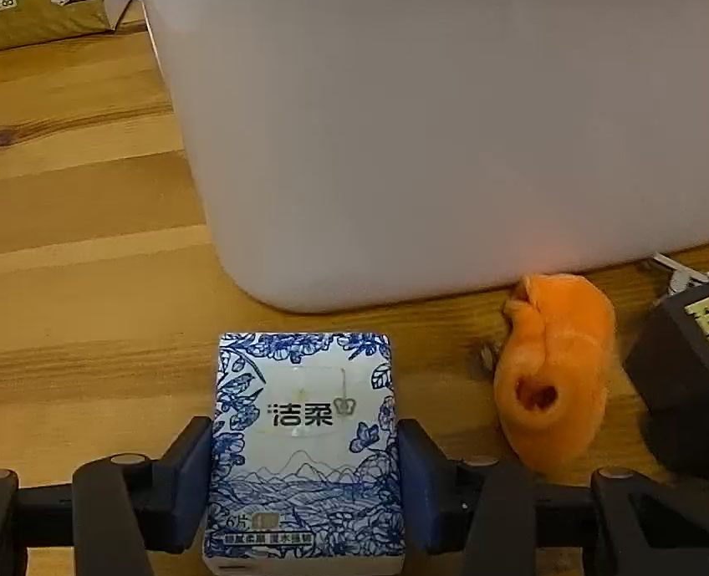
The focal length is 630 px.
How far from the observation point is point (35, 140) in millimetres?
265

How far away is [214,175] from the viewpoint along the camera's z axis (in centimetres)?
15.1

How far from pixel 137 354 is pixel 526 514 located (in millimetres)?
142

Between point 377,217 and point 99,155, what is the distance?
159mm

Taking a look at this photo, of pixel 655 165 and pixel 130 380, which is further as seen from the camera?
pixel 130 380

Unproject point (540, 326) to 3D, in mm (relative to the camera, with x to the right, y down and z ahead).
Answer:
(53, 11, 172)

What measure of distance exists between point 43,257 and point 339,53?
0.157 meters

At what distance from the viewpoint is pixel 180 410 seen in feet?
0.585

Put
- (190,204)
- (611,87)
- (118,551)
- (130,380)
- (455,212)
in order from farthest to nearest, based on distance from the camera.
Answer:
1. (190,204)
2. (130,380)
3. (455,212)
4. (611,87)
5. (118,551)

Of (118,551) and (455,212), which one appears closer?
(118,551)

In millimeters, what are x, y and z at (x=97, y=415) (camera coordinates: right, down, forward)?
(-78, 39, 176)

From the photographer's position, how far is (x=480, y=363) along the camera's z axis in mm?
190

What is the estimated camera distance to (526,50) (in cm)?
12.2

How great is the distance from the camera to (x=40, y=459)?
0.165 metres

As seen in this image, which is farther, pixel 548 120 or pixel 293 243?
pixel 293 243

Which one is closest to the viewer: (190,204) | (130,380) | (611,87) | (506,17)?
(506,17)

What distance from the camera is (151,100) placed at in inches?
11.16

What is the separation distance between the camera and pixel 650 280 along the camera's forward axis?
21.2 centimetres

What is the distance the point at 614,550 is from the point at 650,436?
0.372 feet

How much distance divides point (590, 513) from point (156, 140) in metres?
0.234

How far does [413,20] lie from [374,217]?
0.057m

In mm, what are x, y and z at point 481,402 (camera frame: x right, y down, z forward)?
(38, 34, 182)

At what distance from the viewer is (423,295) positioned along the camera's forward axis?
0.628 feet
